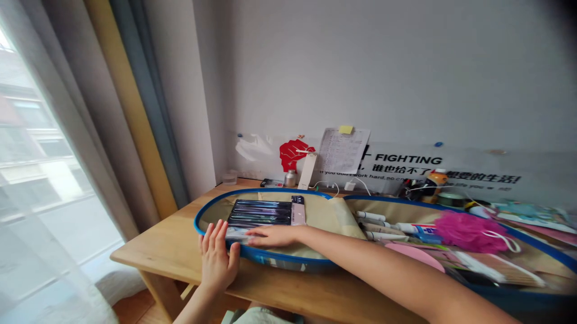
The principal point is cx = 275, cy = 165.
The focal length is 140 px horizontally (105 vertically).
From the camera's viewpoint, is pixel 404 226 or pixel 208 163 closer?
pixel 404 226

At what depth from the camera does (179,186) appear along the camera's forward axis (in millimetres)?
763

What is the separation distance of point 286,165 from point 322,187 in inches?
10.42

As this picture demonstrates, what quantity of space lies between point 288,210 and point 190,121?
647 millimetres

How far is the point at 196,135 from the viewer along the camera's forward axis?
2.179 ft

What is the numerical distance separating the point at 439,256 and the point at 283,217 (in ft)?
1.266

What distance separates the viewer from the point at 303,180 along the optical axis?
0.780 meters

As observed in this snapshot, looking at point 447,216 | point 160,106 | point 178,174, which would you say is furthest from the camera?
point 178,174

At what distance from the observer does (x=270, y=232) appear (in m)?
0.345

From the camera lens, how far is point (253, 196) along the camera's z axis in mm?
572

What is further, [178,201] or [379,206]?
[178,201]

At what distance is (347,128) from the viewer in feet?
2.199

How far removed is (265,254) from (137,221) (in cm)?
68.0

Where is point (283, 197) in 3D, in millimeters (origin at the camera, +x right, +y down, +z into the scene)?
(32, 167, 552)

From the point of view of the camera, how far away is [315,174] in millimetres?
832

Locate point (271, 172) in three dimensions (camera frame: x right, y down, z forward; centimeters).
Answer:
(-3.0, 6.7, 96.5)

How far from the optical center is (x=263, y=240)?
311 mm

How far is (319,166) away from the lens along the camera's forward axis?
79.9cm

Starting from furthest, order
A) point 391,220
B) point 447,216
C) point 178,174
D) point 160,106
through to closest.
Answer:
point 178,174
point 160,106
point 391,220
point 447,216

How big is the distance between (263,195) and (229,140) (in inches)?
20.45

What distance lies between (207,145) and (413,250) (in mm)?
848

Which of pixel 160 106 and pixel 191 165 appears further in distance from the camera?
pixel 191 165

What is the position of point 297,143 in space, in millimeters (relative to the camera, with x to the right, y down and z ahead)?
(120, -153, 763)
